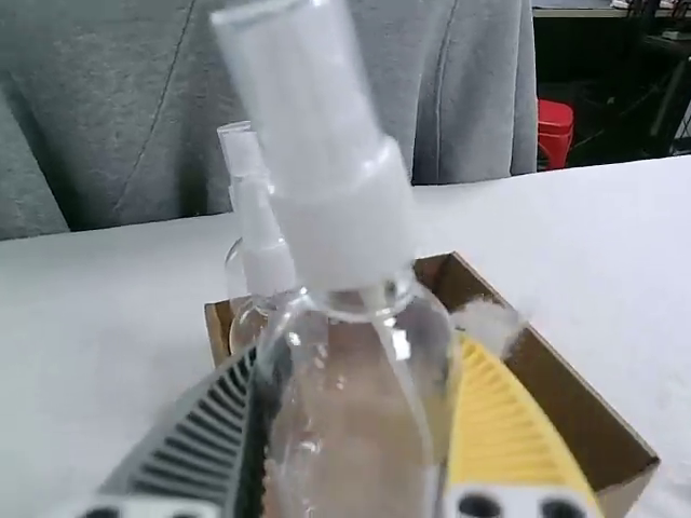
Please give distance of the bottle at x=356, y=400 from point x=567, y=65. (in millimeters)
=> 2123
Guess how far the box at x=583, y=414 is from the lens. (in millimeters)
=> 220
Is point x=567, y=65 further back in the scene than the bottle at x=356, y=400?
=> Yes
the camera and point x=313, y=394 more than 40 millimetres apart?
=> Yes
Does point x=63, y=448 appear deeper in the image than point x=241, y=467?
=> Yes
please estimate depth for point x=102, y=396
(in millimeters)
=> 276
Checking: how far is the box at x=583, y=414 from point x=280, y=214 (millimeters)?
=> 196
